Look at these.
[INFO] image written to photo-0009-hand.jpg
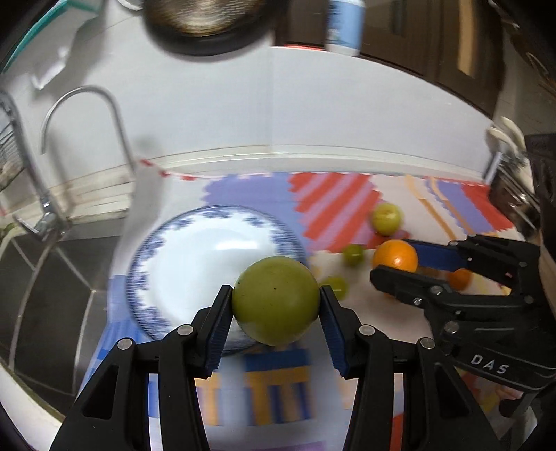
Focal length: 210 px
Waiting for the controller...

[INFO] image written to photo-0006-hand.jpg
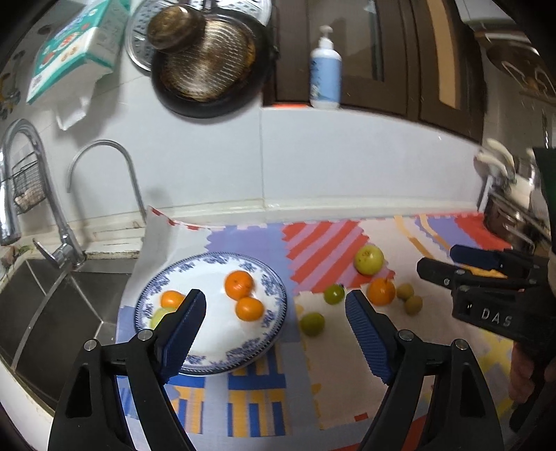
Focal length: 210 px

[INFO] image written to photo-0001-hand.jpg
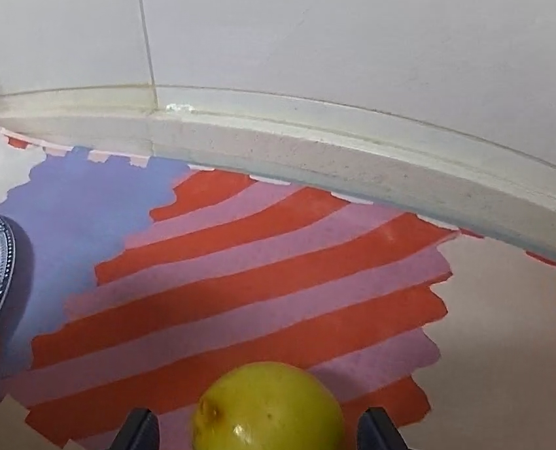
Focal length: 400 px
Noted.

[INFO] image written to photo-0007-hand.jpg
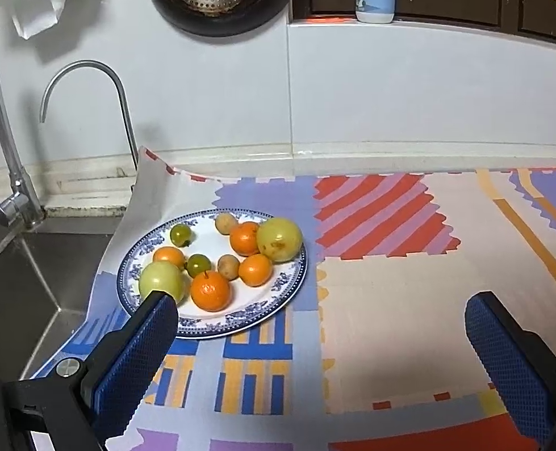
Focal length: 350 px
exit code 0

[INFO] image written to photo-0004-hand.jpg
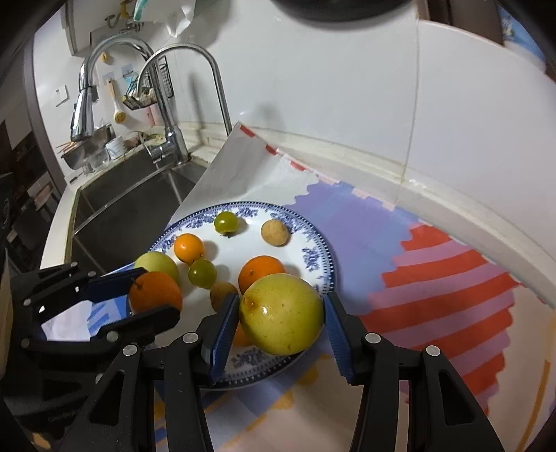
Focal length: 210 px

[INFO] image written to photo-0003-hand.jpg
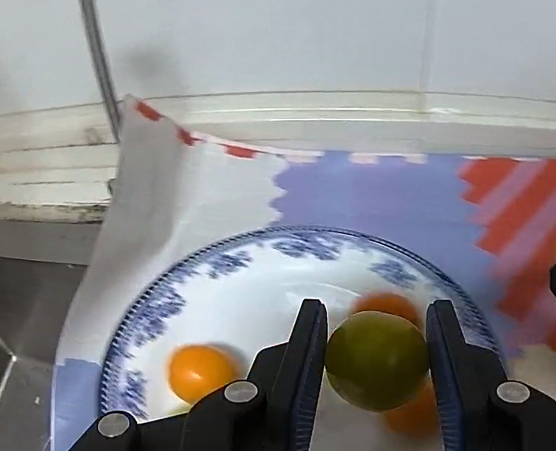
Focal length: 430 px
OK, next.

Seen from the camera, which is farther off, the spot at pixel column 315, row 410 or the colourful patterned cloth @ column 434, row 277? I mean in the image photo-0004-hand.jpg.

colourful patterned cloth @ column 434, row 277

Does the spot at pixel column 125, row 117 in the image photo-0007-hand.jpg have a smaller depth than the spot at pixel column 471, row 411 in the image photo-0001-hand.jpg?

no

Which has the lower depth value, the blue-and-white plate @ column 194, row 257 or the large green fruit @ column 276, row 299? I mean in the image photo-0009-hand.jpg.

large green fruit

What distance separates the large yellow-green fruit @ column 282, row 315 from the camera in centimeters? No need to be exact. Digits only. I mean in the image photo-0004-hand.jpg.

10

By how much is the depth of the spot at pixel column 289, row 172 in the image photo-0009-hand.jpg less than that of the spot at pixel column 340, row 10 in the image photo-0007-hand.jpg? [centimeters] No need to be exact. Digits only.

8

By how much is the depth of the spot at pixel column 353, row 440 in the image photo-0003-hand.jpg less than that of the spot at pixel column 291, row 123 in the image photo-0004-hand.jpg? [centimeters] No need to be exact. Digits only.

12

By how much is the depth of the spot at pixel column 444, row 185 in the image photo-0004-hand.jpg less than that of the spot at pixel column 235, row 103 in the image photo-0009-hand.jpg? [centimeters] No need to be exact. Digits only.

11

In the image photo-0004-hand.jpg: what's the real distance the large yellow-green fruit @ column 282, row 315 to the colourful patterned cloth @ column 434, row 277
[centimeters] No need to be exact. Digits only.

18

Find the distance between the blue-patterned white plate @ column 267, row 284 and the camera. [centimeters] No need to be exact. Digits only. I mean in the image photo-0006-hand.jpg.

30

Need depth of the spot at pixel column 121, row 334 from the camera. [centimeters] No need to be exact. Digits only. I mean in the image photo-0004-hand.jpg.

8

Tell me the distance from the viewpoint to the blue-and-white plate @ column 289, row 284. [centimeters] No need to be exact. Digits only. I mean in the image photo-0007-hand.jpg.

35

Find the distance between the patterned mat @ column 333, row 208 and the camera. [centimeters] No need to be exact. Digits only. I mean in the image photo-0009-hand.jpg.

34

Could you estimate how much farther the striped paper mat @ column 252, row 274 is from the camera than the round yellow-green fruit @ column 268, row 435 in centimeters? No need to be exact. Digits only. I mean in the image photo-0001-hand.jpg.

11

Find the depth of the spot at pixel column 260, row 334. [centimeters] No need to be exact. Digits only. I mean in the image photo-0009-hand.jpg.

10

